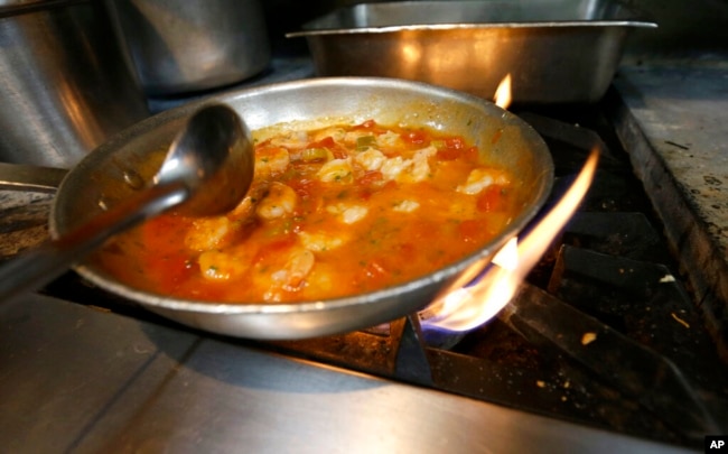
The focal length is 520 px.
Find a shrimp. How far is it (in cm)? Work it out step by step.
Position in the image: (224, 265)
Edges: (199, 267), (251, 261)
Span in the image = sqrt((251 - 199)^2 + (267 - 261)^2) = 52 px
Physical span: about 2.8 cm
Depth = focal length * physical span / span in the image = 520 * 2.8 / 52 = 28.0 cm
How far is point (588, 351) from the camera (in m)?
0.243
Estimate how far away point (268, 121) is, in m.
0.402
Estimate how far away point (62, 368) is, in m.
0.266
